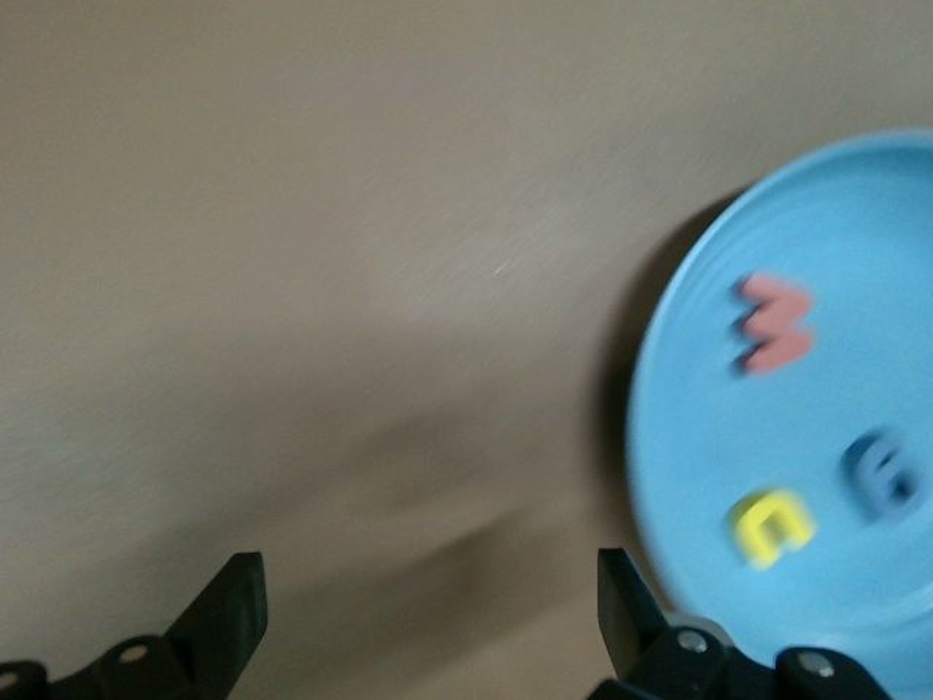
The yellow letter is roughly 0.9in across.
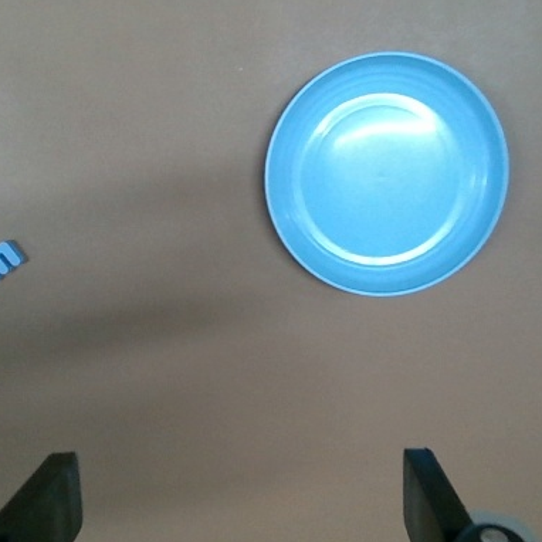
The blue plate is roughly 7.7in across.
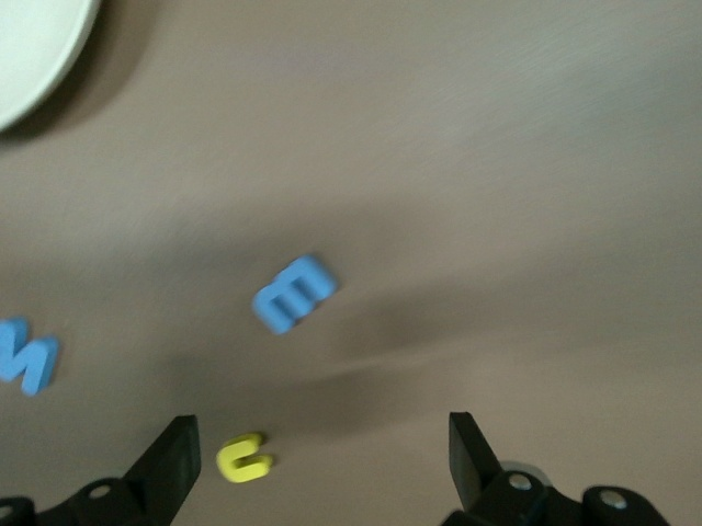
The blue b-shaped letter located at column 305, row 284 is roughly 0.9in across.
